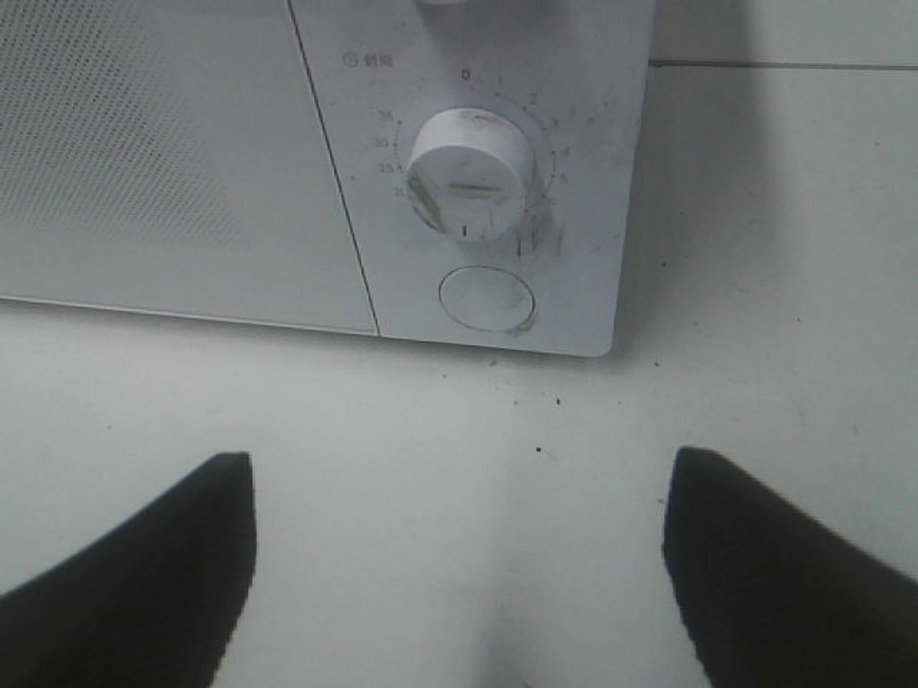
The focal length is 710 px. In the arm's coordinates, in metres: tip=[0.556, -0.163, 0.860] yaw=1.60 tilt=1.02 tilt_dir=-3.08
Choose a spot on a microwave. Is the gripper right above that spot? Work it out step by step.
Microwave: at (393, 168)
Where the gripper would land: (476, 675)
Offset right in the picture ≈ -0.020 m
Offset up in the picture ≈ 0.128 m
Picture right, in the arm's axes = (cos(yaw), sin(yaw)) = (cos(1.60), sin(1.60)) = (-0.029, 1.000)
Picture up, in the arm's axes = (-sin(yaw), cos(yaw)) = (-1.000, -0.029)
Move = offset right · picture right + offset up · picture up = -0.020 · (-0.029, 1.000) + 0.128 · (-1.000, -0.029) = (-0.127, -0.024) m
Target = tip + move = (0.556, -0.163) + (-0.127, -0.024) = (0.429, -0.187) m
Distance to move = √((-0.127)² + (-0.024)²) = 0.129 m
Lined up (within 0.02 m)? 0.129 ≥ 0.02, so no
